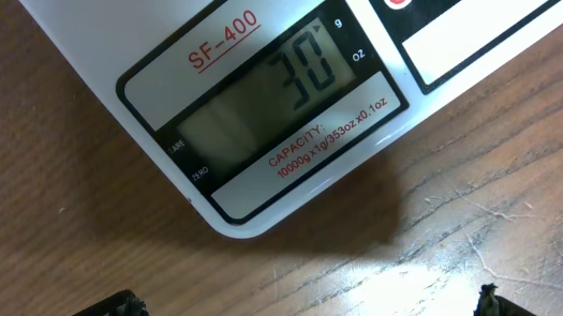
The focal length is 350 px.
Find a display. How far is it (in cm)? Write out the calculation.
Location: (232, 128)
Opposite edges: (199, 154), (337, 47)
Span in pixels = sqrt((337 - 199)^2 + (154 - 47)^2) = 175 px
Physical span: about 5.1 cm
Distance from the camera = focal length * physical span / span in pixels = 350 * 5.1 / 175 = 10.2 cm
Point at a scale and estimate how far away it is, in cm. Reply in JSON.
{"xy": [261, 90], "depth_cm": 10.2}
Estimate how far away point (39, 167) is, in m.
0.125
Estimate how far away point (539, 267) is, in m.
0.133
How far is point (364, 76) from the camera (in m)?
0.102
